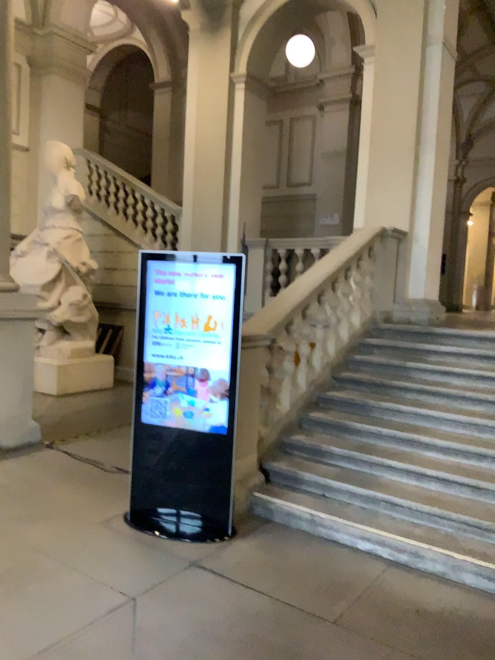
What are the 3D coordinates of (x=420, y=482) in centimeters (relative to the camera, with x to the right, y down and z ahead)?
(117, 105, 376)

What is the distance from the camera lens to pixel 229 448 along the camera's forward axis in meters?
3.65

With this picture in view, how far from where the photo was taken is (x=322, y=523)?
11.8 feet

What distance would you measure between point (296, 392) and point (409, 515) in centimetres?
150

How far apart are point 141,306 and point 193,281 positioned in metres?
0.40

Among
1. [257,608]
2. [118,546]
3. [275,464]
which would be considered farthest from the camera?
[275,464]

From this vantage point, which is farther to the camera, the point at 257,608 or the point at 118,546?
the point at 118,546

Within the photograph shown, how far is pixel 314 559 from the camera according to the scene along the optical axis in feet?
10.8

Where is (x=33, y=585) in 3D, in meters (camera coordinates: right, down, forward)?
(-1.11, 1.33, 2.86)

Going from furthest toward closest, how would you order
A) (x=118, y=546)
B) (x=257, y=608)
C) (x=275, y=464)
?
1. (x=275, y=464)
2. (x=118, y=546)
3. (x=257, y=608)

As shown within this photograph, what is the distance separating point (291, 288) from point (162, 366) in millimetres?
1504

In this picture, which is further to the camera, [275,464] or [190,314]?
[275,464]

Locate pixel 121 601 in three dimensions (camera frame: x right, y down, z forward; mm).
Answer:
(-638, 1365, 2764)

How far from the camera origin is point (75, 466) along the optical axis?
4.64 meters

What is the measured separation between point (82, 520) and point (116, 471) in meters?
0.93

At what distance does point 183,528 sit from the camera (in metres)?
3.54

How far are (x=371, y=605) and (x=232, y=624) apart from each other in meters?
0.75

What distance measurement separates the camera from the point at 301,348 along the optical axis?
478 centimetres

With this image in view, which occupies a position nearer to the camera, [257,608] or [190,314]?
[257,608]

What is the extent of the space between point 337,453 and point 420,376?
1.18 metres

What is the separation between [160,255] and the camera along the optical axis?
3688 mm

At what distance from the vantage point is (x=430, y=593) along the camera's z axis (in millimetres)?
3000

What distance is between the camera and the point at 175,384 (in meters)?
3.67
